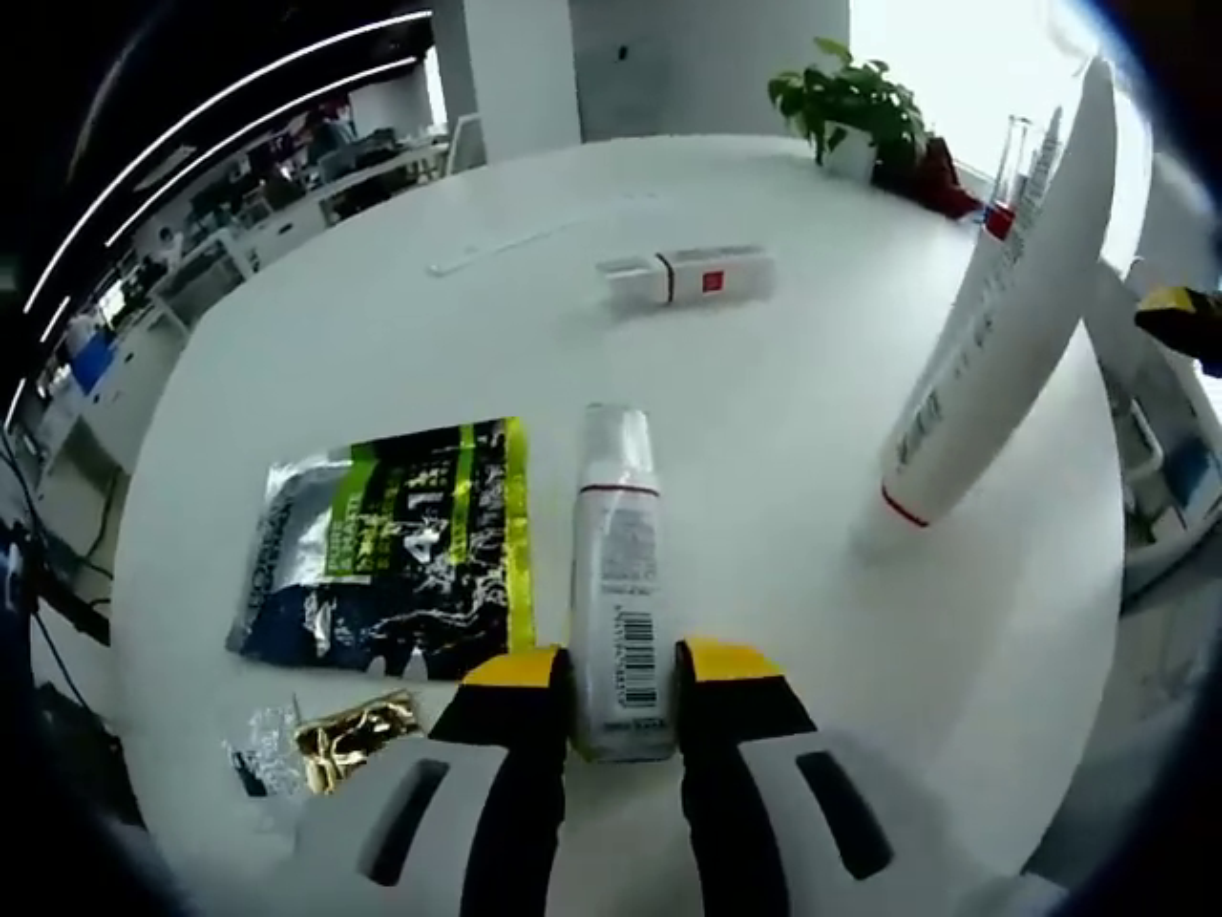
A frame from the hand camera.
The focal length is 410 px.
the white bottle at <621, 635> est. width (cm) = 2.5
